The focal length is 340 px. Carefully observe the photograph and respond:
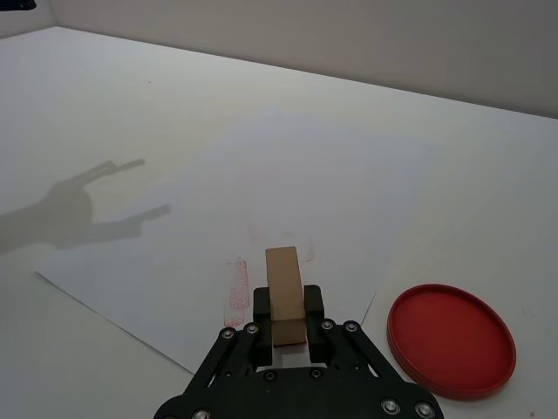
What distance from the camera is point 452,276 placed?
0.747 ft

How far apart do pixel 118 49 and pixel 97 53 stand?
39 mm

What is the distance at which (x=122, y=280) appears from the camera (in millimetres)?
222

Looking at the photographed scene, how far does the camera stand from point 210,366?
126mm

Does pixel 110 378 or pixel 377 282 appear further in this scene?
pixel 377 282

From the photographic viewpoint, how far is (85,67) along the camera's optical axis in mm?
530

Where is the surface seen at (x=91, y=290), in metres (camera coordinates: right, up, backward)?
(-0.118, -0.051, -0.216)

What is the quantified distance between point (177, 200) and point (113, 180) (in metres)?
0.070

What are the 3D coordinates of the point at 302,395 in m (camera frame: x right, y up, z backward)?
(0.007, -0.055, -0.101)

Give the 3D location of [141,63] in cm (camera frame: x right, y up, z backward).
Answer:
(-21.6, 23.4, -54.4)

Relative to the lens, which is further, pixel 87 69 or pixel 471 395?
pixel 87 69

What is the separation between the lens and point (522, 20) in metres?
0.348

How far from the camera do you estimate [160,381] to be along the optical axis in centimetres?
17.5

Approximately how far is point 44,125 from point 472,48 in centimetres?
49.3

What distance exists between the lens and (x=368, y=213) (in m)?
0.275

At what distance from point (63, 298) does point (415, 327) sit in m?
0.213

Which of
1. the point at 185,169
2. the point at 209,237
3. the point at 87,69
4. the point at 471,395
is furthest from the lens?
the point at 87,69

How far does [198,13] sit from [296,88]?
23.2 cm

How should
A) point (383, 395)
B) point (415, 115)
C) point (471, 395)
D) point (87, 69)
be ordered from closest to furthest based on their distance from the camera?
1. point (383, 395)
2. point (471, 395)
3. point (415, 115)
4. point (87, 69)

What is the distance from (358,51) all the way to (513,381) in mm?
409

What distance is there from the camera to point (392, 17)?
407 millimetres

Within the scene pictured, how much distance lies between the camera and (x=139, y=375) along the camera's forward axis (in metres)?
0.176

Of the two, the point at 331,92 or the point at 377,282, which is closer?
the point at 377,282
